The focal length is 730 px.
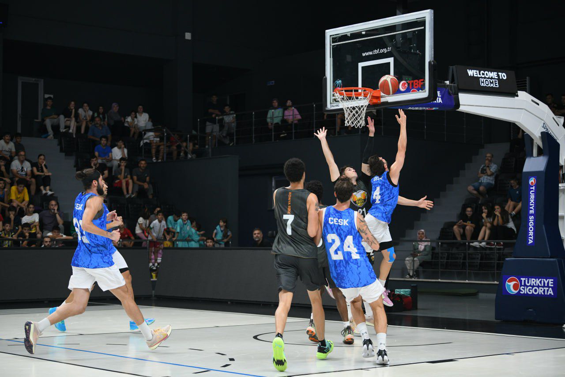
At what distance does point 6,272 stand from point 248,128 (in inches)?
438

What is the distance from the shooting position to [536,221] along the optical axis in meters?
11.3

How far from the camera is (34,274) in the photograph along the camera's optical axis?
1525cm

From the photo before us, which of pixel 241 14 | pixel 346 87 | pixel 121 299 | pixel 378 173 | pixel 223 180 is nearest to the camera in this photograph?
pixel 121 299

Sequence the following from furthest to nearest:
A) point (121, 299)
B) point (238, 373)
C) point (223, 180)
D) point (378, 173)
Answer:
1. point (223, 180)
2. point (378, 173)
3. point (121, 299)
4. point (238, 373)

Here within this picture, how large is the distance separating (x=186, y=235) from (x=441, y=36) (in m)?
11.5

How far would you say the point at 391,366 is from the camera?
7.17 meters

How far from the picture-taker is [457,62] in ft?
82.0

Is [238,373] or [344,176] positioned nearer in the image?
[238,373]

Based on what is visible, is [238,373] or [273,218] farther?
[273,218]

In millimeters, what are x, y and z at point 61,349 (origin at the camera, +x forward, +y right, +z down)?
(8469, -2557, 1860)

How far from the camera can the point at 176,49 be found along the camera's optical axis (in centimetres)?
2673

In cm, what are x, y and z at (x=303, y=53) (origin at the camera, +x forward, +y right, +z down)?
(2722, 80, -501)

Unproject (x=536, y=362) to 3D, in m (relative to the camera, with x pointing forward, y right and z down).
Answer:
(7.39, 2.57, 1.75)

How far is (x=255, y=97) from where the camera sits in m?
28.7

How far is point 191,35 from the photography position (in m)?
27.1

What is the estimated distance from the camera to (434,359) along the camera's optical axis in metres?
7.61

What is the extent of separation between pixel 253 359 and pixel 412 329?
11.5 ft

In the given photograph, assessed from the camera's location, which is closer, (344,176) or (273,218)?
(344,176)

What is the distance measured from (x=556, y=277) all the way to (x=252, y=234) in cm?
1477

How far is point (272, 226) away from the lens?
78.1 ft

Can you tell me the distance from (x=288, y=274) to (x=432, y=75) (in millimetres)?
4526

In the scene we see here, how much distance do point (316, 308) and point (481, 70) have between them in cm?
540
